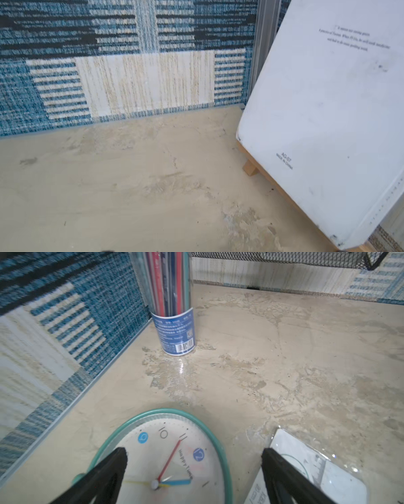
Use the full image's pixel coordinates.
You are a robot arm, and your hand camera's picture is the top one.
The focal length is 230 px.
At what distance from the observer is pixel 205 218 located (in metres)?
0.279

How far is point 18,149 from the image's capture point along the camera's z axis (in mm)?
384

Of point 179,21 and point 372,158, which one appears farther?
point 179,21

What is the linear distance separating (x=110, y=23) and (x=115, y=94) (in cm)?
11.8

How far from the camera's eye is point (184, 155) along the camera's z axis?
0.374 metres

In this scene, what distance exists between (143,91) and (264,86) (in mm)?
280

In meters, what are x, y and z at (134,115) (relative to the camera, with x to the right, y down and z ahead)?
(-0.139, -0.018, 0.494)

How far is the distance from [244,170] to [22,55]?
0.390 meters

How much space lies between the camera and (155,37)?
43.2cm

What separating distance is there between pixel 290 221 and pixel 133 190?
0.213 metres

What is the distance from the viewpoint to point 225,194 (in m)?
0.309

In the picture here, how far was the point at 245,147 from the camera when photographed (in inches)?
11.32

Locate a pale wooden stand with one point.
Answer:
(251, 168)

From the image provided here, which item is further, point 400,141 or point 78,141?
point 78,141

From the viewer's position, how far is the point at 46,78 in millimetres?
416

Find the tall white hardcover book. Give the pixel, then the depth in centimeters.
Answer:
(358, 96), 17.4 centimeters

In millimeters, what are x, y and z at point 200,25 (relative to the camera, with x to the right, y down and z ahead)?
(0, -177, 442)

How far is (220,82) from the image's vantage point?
508 mm

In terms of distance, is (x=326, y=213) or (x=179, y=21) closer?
(x=326, y=213)
